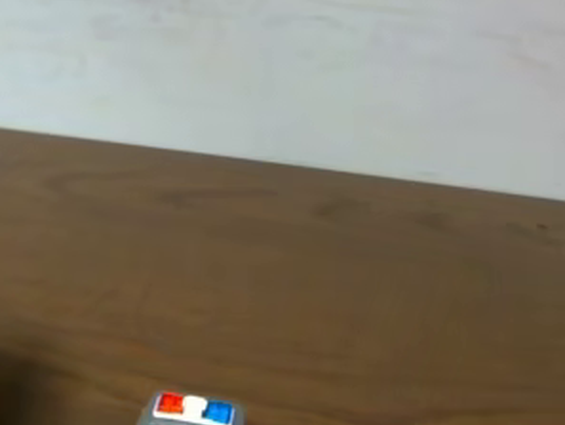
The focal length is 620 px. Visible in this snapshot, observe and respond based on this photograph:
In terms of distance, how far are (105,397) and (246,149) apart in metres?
0.334

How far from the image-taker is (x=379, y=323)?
40.8 cm

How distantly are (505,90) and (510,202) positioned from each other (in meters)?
0.103

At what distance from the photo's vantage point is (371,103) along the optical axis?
578 mm

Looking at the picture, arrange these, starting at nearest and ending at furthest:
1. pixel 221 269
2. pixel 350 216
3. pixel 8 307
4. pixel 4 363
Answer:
pixel 4 363, pixel 8 307, pixel 221 269, pixel 350 216

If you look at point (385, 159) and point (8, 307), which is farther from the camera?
point (385, 159)

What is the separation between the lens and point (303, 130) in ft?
1.947

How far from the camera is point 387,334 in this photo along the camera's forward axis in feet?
1.307

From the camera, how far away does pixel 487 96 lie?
56.8cm

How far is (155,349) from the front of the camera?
0.357 m

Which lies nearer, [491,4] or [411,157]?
[491,4]

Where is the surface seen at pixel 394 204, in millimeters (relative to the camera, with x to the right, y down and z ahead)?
(98, -6, 562)

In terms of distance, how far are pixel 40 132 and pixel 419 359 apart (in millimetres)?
439

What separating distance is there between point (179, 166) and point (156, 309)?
22.0 cm

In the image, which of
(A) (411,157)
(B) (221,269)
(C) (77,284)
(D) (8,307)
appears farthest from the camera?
(A) (411,157)

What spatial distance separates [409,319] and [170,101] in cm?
31.2

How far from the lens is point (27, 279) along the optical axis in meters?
0.401

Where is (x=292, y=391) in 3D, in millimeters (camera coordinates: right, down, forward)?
(5, 100, 342)

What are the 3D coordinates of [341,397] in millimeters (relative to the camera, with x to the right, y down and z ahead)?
(32, 103, 342)

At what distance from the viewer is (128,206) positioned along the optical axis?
50.5 cm

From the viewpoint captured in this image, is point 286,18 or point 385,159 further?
point 385,159

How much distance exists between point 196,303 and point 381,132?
0.273 m

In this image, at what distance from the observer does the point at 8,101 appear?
601 millimetres
